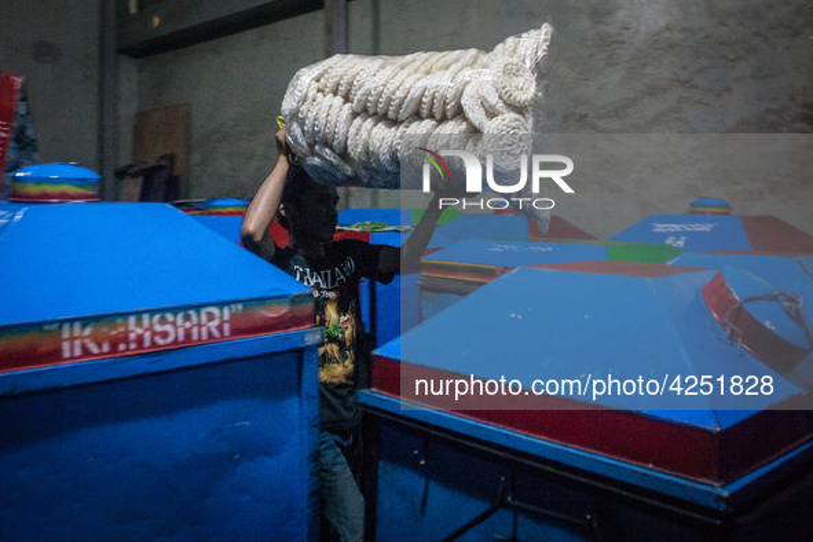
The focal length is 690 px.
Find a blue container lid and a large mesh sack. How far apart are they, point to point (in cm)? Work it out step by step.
Blue container lid: pixel (54, 172), depth ≈ 206.6 cm
Large mesh sack: pixel (413, 109), depth ≈ 195.1 cm
Difference across the image ≈ 108.7 cm
Depth difference = 206.6 - 195.1 = 11.5 cm
Total distance = √(difference across the image² + depth difference²) = √(108.7² + 11.5²) = 109.3 cm
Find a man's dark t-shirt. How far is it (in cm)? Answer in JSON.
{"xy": [337, 321], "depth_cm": 244.6}
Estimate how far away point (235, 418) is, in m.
1.746
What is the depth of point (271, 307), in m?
1.773
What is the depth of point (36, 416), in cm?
153.6
